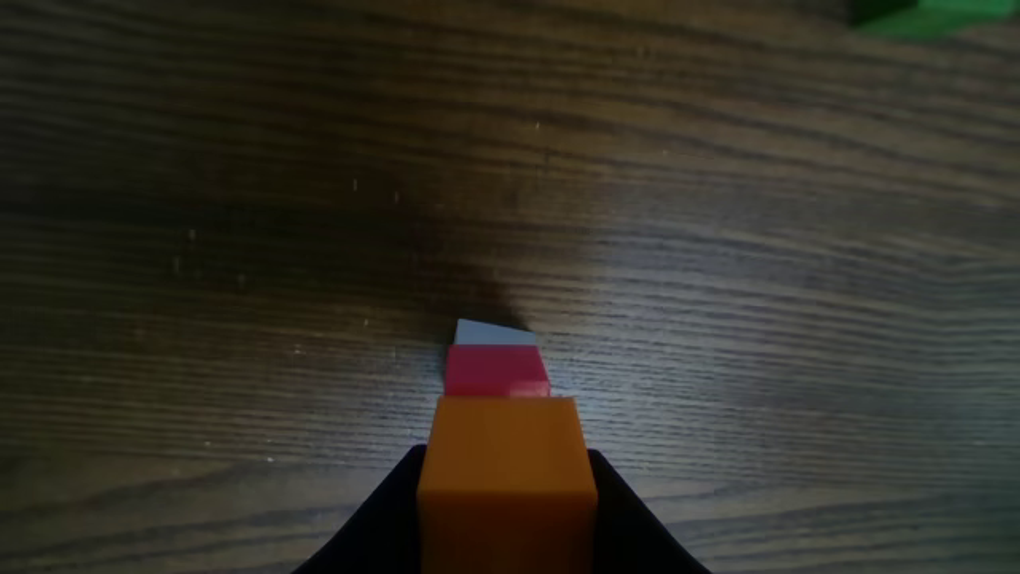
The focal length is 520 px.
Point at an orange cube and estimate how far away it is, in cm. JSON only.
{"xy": [507, 496], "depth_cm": 7.3}
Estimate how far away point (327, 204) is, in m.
0.16
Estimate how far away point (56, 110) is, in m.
0.15
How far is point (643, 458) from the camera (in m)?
0.19
